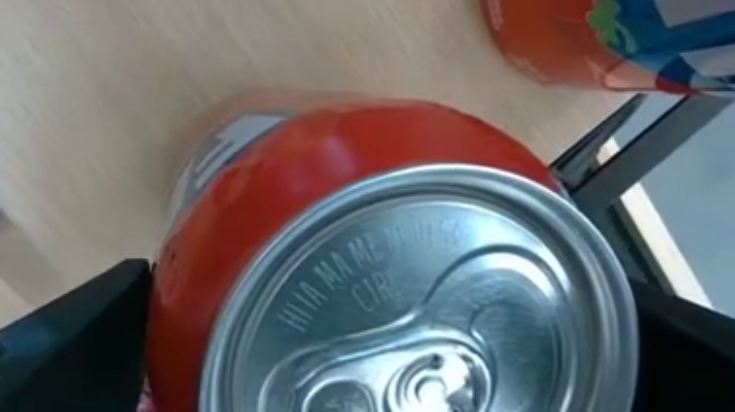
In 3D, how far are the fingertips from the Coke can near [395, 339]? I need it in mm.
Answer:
28
